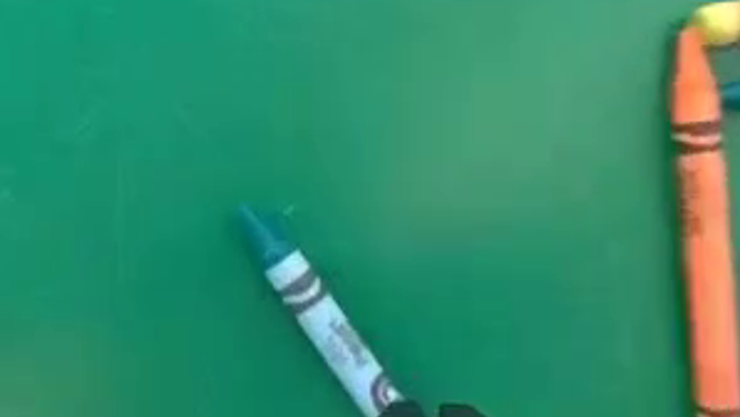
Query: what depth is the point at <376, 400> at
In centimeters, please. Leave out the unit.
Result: 16
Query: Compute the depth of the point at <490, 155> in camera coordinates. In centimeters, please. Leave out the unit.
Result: 17
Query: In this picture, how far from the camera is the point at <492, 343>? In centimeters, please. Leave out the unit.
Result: 17
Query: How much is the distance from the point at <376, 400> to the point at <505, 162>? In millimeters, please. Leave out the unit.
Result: 56
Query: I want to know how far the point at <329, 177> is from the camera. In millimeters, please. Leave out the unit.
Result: 165
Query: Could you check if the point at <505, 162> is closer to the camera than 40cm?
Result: Yes.
